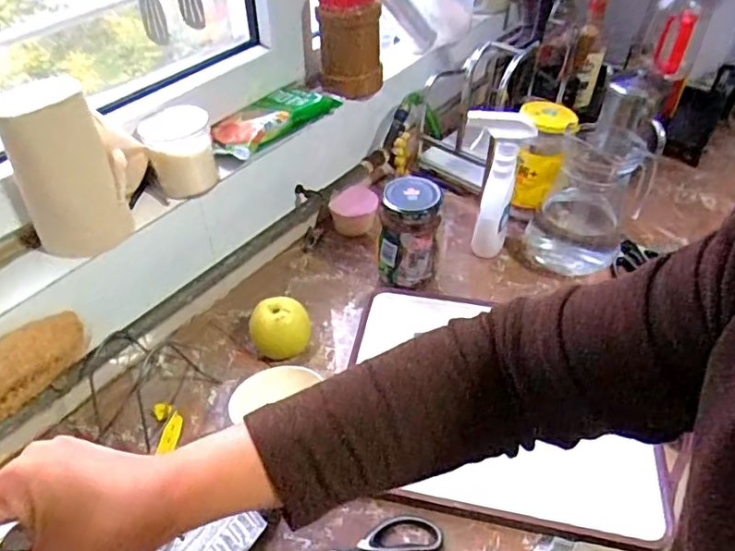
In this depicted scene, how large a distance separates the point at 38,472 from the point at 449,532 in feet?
1.442

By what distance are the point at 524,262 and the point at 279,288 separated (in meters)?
0.377

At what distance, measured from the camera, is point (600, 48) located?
1.028 metres

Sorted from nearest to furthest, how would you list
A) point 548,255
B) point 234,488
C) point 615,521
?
1. point 234,488
2. point 615,521
3. point 548,255

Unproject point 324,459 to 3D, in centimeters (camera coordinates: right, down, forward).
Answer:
(-2.4, 9.9, 30.6)

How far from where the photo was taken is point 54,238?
2.036 ft

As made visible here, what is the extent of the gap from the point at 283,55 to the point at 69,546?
755mm

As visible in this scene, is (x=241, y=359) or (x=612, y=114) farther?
(x=612, y=114)

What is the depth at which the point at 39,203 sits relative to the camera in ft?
1.950

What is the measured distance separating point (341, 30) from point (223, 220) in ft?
1.109

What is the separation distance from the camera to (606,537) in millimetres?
580

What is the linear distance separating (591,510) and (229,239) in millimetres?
549

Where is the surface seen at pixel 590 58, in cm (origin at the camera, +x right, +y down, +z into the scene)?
(39.1, -38.2, 102.9)

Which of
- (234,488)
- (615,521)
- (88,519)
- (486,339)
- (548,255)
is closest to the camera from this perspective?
(88,519)

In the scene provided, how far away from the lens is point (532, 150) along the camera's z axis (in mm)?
846

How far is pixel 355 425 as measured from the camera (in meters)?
0.310

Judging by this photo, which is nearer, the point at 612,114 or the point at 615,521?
the point at 615,521

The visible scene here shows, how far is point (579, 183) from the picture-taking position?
2.604ft

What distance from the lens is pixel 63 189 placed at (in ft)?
1.948

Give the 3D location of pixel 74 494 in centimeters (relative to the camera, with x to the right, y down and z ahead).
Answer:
(-14.1, 10.5, 26.6)

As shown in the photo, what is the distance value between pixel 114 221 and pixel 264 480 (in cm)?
45.1

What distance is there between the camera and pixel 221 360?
2.468 ft

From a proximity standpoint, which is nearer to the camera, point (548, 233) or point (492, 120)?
point (492, 120)
